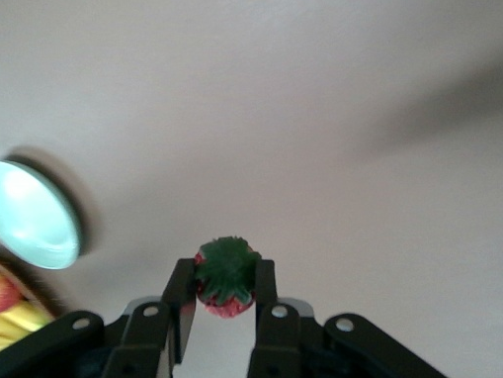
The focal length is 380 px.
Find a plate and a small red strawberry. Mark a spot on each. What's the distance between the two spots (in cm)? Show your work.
Plate: pixel (25, 210), depth: about 61.9 cm
Small red strawberry: pixel (224, 260), depth: about 14.8 cm
Difference in the image plane: about 36.6 cm
Depth difference = 61.9 - 14.8 = 47.1 cm
Distance = sqrt(difference in the image plane^2 + depth difference^2) = sqrt(36.6^2 + 47.1^2) = 59.6 cm
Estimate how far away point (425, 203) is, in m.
0.359
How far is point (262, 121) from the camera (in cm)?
38.8
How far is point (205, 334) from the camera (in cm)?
58.7
